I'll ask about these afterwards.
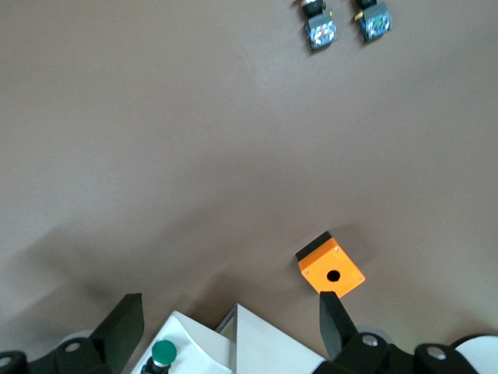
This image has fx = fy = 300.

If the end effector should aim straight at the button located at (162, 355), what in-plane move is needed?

left 127 millimetres and down 240 millimetres

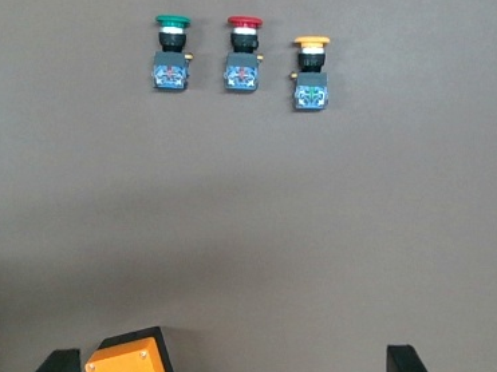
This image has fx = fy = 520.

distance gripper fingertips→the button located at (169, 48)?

about 447 millimetres

